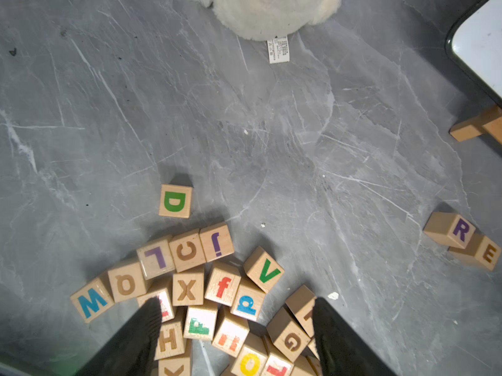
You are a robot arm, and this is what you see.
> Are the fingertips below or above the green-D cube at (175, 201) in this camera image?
below
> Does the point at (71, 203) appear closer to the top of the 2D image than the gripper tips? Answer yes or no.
yes
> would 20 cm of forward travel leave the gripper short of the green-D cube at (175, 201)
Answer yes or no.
no
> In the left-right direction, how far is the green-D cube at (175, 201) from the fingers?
left 6.3 cm
